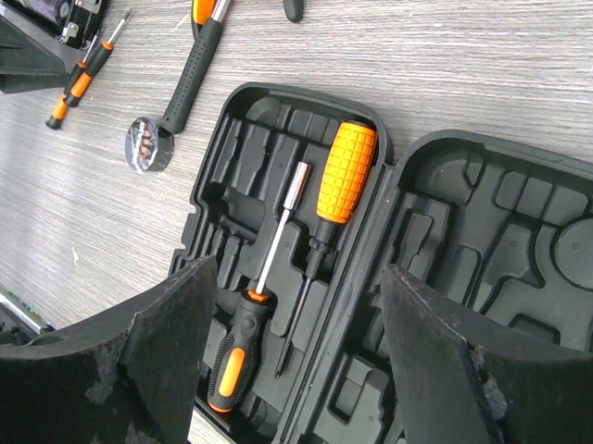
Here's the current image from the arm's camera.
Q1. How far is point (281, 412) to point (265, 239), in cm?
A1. approx. 12.8 cm

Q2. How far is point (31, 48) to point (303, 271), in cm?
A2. approx. 37.0 cm

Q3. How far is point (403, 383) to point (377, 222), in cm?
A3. approx. 13.2 cm

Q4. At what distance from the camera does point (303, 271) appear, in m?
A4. approx. 0.276 m

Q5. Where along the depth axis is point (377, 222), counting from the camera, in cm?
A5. approx. 23.4 cm

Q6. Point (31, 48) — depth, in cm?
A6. approx. 40.9 cm

